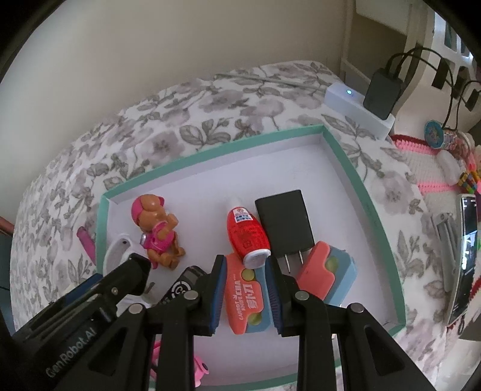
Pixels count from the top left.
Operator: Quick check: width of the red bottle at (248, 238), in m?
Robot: About 0.03 m across.
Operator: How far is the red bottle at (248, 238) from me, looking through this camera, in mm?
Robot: Close to 132 mm.
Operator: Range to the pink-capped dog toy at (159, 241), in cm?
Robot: About 16 cm from the camera.
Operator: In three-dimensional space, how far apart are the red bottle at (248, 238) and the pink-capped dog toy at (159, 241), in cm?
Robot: About 9 cm, straight-line.
